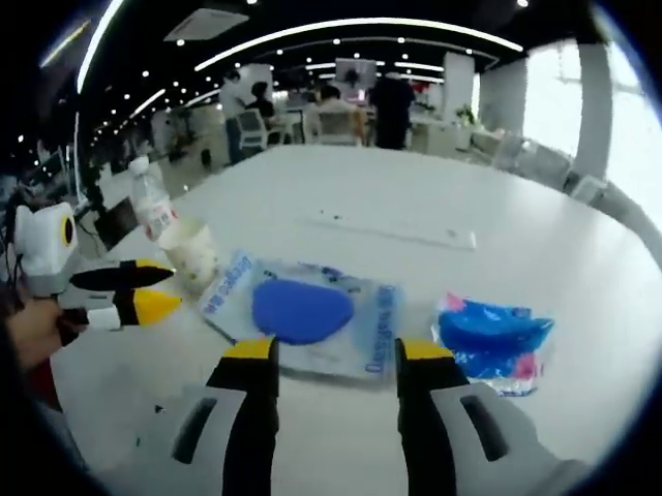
Taking depth into account, the spot at pixel (463, 128) and the spot at pixel (469, 278) are 9.6 ft apart.
Out of the spot at pixel (313, 202) and the spot at pixel (463, 128), the one further from the camera is the spot at pixel (463, 128).
The z-distance from the camera to the spot at pixel (469, 278) is 0.8 ft.
Measured from the camera, the spot at pixel (248, 74) is 10.2 ft away.
In this image, the depth of the spot at pixel (371, 332) is roughly 0.6 ft.
In the comparison between the spot at pixel (380, 144) and the spot at pixel (188, 115), the closer to the camera is the spot at pixel (380, 144).
